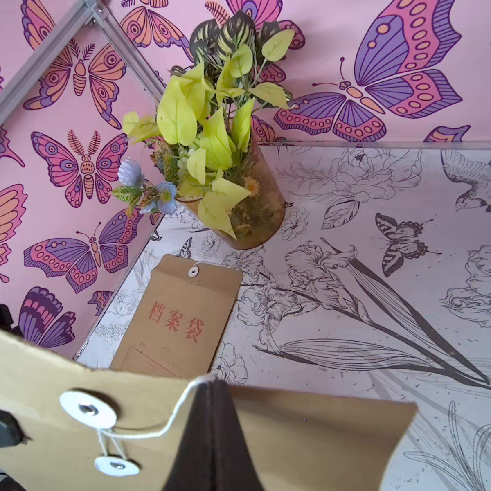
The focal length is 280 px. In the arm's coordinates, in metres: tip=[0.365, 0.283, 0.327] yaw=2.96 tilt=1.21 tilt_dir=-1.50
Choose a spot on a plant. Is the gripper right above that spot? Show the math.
Plant: at (208, 140)
Spot straight below the gripper: (371, 451)
Gap right in the image ≈ -0.080 m
Gap up in the image ≈ 0.346 m
Image right, in the arm's axes = (cos(yaw), sin(yaw)) = (cos(2.96), sin(2.96)) = (-0.984, 0.181)
Image up, in the arm's axes = (-sin(yaw), cos(yaw)) = (-0.181, -0.984)
Move = gap right × image right + gap up × image up = -0.080 × (-0.984, 0.181) + 0.346 × (-0.181, -0.984) = (0.016, -0.355) m
Goal = tip + move = (0.365, 0.283) + (0.016, -0.355) = (0.381, -0.072) m
Length of the move = √(0.016² + (-0.355)²) = 0.355 m
Lined up (within 0.02 m)? 0.355 ≥ 0.02, so no
